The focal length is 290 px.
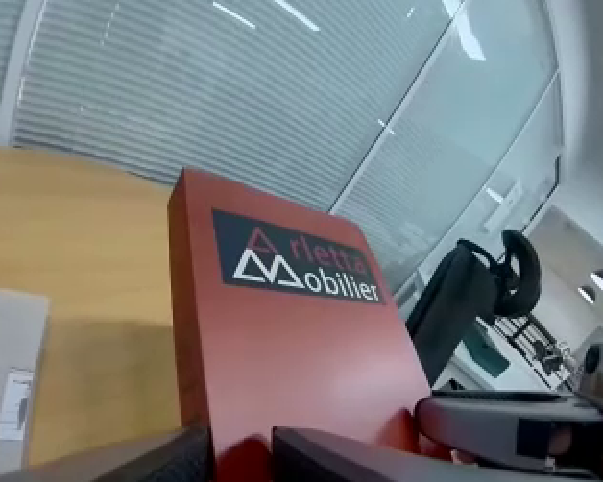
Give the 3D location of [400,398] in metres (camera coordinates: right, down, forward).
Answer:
(0.062, 0.090, 0.156)

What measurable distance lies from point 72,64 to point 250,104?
458 millimetres

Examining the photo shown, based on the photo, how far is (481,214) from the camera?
2036 millimetres

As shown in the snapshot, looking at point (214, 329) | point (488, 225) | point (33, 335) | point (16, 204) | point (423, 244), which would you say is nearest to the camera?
point (214, 329)

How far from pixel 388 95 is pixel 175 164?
0.77 meters

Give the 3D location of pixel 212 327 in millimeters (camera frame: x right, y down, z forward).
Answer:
(-37, 36, 115)

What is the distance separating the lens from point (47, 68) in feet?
1.47

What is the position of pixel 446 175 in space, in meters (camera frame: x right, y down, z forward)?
(0.756, -0.349, 1.502)

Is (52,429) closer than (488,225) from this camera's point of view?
Yes

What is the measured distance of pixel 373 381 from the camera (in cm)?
15.1

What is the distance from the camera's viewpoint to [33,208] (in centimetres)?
34.7

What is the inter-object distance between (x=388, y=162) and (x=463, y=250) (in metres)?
0.76

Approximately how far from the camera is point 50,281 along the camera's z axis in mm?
266

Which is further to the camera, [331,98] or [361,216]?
[361,216]

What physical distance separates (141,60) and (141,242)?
454mm

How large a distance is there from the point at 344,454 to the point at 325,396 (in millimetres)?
59

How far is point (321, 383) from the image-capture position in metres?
0.13

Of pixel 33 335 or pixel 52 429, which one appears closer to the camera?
pixel 52 429

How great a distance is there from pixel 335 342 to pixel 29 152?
743 mm

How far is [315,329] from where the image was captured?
145 mm

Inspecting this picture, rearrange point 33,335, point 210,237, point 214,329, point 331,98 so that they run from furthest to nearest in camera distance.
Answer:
point 331,98, point 33,335, point 210,237, point 214,329

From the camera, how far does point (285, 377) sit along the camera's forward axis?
0.12 m

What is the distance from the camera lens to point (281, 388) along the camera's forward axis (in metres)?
0.12
